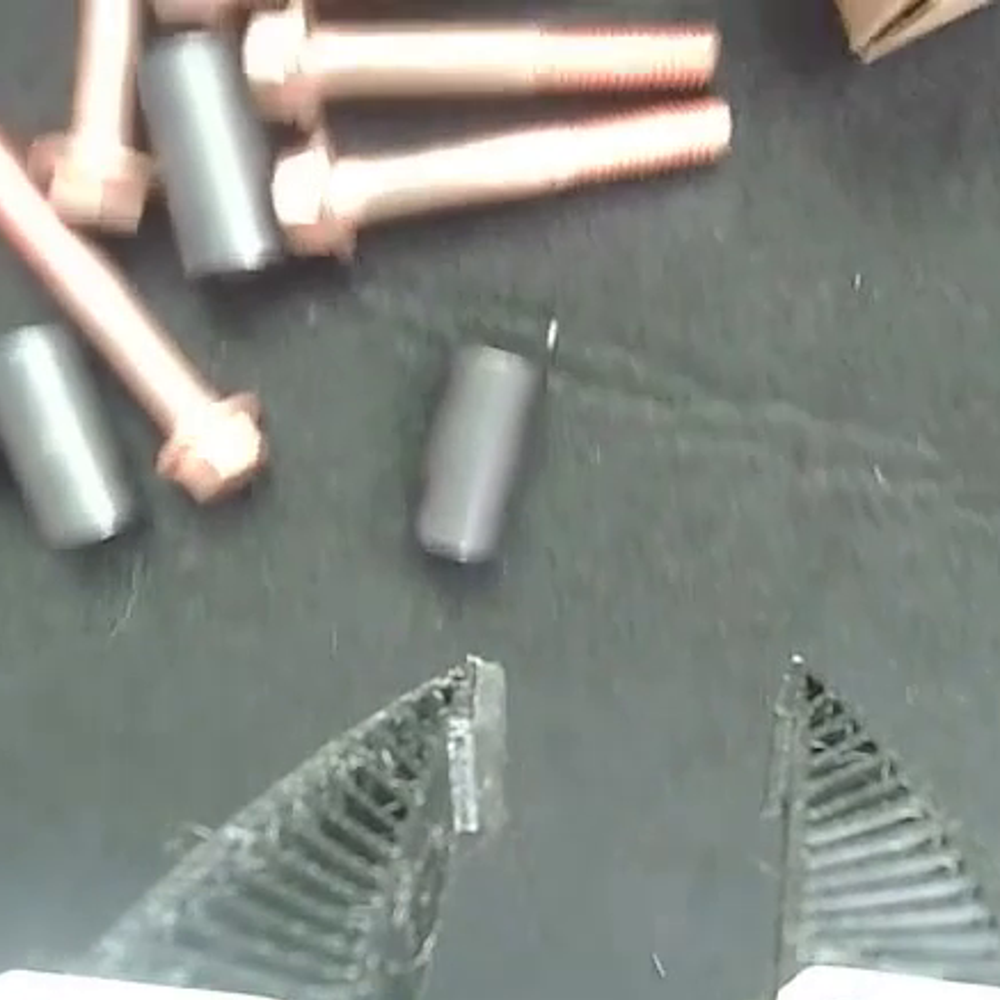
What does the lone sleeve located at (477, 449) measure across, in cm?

1.8 cm.

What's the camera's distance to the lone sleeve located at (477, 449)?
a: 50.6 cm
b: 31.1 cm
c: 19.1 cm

c

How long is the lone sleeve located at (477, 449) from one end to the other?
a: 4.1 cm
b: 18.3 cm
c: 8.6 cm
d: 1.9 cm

a

